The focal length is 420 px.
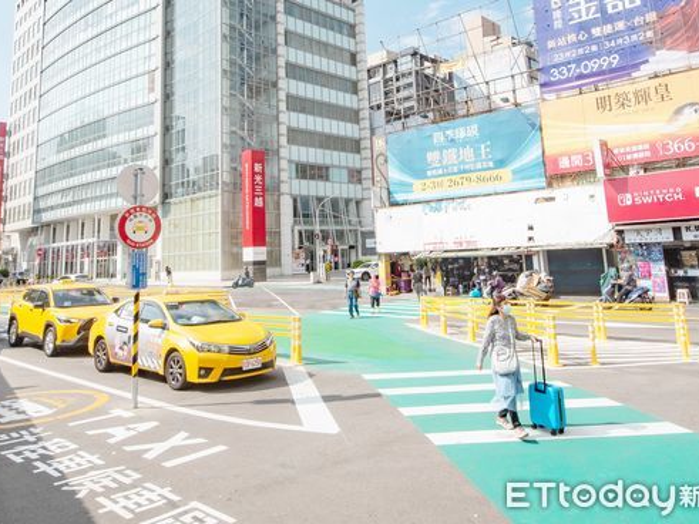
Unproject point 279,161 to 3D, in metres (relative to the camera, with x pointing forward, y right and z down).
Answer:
(51.67, -8.62, -12.33)

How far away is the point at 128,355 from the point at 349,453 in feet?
20.1

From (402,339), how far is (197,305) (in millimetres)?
6576

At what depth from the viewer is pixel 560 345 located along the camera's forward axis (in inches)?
477

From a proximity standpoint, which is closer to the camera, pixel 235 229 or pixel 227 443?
pixel 227 443

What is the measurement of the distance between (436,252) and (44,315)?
21.1 metres

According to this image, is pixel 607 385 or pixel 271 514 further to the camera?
pixel 607 385

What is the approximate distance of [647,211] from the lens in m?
20.6

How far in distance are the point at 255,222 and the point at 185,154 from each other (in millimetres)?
14594

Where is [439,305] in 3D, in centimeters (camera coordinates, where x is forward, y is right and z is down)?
(1499, 315, 153)

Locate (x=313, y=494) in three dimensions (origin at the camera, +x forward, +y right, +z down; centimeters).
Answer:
(411, -35, 227)

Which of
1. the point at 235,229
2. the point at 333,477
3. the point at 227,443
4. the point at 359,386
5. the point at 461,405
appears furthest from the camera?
the point at 235,229

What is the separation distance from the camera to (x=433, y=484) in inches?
169

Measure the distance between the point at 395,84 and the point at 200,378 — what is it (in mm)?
80273

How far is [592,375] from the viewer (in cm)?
866

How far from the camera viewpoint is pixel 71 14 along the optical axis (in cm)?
6463

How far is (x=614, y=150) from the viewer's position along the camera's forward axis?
22.4m

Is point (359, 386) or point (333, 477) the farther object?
point (359, 386)

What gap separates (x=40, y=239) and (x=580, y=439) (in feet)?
283

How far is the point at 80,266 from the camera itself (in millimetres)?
61136

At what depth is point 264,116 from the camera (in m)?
51.1

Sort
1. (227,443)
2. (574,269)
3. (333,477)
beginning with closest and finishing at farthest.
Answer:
(333,477)
(227,443)
(574,269)

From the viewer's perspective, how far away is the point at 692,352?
1062 cm
